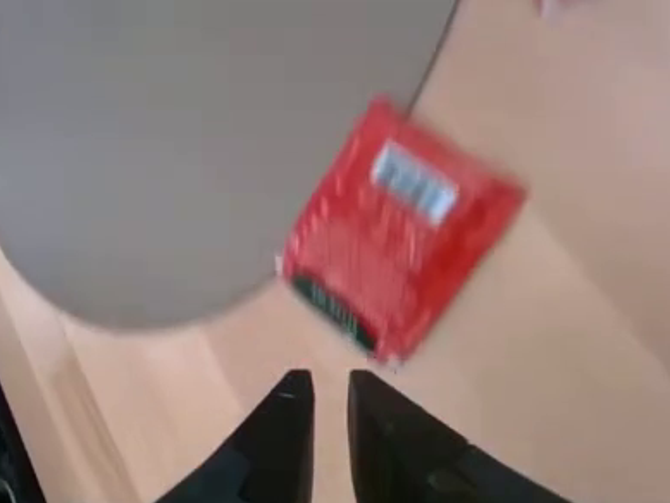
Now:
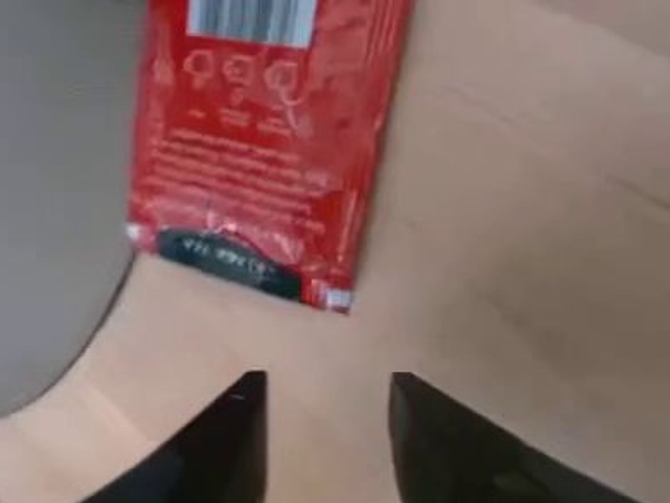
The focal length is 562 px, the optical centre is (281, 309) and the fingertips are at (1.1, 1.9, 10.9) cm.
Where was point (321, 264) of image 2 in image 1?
[393, 340]
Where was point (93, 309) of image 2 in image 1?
[227, 295]
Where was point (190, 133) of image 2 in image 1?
[344, 225]
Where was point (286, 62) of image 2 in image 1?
[421, 226]
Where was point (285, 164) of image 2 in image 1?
[396, 277]
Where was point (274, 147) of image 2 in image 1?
[394, 265]
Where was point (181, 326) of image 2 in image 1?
[287, 334]
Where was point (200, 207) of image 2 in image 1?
[332, 271]
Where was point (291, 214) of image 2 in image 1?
[388, 305]
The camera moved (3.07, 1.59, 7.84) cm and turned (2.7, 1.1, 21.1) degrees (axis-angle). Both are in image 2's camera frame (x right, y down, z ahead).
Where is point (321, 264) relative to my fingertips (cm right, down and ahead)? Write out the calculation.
Same point in image 1: (393, 340)
Lens distortion: small
With the camera's turn undone = (393, 340) rotated by (-2.7, -1.1, -21.1) degrees = (391, 325)
Disparity in x = 391 - 321 = 70 px
Pixels from centre = 391 - 281 = 110 px
Depth = (focal length · move right - pixels from centre · move ahead) / disparity = (562 · 3.07 - 110 · 7.84) / 70 = (1725.34 - 862.4) / 70 = 862.94 / 70 = 12.3 cm
Right of the camera = (x - centre x) · depth / focal length = (321 - 281) · 12.3 / 562 = 0.9 cm
Down from the camera = (y - centre y) · depth / focal length = (264 - 309) · 12.3 / 562 = -1.0 cm
From the fingertips = (right, down, depth) - fingertips = (0.9, -1.0, 12.3) - (1.1, 1.9, 10.9) = (-0.2, -2.9, 1.4) cm
Is that point where the fingertips would close? no
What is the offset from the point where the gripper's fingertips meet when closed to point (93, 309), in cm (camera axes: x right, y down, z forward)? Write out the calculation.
Same point in image 1: (227, 295)
Lens distortion: small
With the camera's turn undone = (227, 295) rotated by (-2.7, -1.1, -21.1) degrees = (220, 343)
Disparity in x = 220 - 93 = 127 px
Pixels from centre = 220 - 281 = -61 px
Depth = (focal length · move right - pixels from centre · move ahead) / disparity = (562 · 3.07 - (-61) · 7.84) / 127 = (1725.34 - (-478.24)) / 127 = 2203.58 / 127 = 17.4 cm
Right of the camera = (x - centre x) · depth / focal length = (93 - 281) · 17.4 / 562 = -5.8 cm
Down from the camera = (y - centre y) · depth / focal length = (309 - 309) · 17.4 / 562 = 0.0 cm
From the fingertips = (right, down, depth) - fingertips = (-5.8, 0.0, 17.4) - (1.1, 1.9, 10.9) = (-6.9, -1.9, 6.5) cm
Is that point where the fingertips would close? no
